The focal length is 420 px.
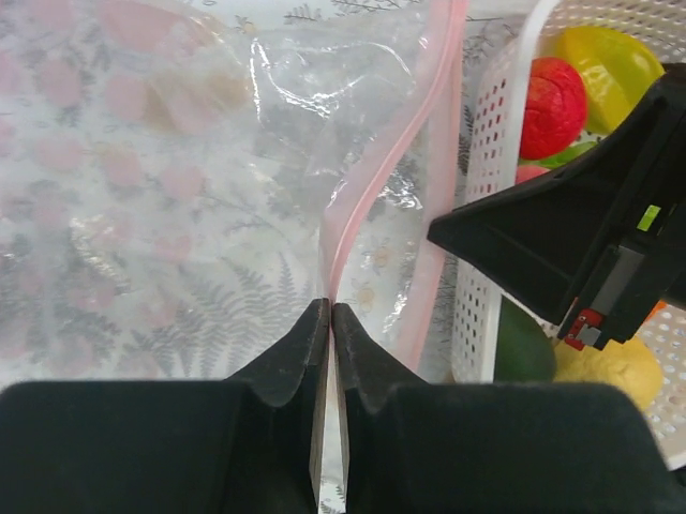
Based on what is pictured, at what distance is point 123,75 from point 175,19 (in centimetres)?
5.0

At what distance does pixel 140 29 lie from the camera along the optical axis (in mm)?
269

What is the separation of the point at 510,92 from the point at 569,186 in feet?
0.375

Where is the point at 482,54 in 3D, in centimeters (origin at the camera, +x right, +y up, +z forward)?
(11.6, 16.2, 32.5)

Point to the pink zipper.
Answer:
(340,230)

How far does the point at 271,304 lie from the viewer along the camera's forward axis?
320mm

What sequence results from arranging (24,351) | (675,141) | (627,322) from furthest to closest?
(24,351) > (627,322) > (675,141)

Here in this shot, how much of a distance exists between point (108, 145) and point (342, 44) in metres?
0.176

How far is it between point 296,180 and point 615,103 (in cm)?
24.5

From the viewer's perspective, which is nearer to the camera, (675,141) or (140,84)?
(675,141)

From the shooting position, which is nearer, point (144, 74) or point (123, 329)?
point (144, 74)

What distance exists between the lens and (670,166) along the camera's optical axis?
0.444 ft

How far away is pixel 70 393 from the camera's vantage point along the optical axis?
3.3cm

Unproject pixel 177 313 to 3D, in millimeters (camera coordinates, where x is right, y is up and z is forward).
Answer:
(-114, -38, 304)

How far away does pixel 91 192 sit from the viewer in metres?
0.278

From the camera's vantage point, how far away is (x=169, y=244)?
0.969 feet

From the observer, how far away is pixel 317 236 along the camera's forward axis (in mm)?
318

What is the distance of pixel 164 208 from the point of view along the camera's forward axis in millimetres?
291
